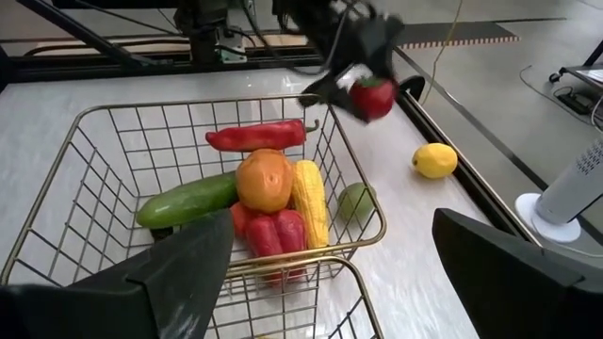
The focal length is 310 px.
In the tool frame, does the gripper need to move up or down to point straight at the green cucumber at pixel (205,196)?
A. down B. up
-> A. down
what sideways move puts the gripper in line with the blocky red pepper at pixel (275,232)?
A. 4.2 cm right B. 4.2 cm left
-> B. 4.2 cm left
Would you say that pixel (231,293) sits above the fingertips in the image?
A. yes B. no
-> B. no
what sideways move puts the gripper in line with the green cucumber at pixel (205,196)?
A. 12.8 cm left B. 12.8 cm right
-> A. 12.8 cm left
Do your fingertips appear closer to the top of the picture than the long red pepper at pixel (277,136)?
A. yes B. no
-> B. no
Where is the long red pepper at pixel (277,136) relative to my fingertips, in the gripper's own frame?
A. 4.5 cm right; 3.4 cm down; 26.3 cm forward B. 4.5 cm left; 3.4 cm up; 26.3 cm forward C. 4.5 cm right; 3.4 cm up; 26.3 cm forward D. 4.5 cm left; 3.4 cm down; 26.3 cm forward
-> D. 4.5 cm left; 3.4 cm down; 26.3 cm forward
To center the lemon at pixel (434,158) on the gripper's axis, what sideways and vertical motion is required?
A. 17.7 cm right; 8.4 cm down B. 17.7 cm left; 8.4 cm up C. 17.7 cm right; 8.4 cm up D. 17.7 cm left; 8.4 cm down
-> A. 17.7 cm right; 8.4 cm down
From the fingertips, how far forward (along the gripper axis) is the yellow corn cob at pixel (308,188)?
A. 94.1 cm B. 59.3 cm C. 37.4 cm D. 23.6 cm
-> D. 23.6 cm
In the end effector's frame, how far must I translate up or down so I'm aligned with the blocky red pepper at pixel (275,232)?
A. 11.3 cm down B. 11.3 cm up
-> A. 11.3 cm down
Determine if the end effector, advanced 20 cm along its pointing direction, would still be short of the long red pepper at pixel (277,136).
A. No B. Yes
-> B. Yes
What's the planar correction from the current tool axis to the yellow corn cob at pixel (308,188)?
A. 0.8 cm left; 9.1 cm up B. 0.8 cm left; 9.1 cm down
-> B. 0.8 cm left; 9.1 cm down
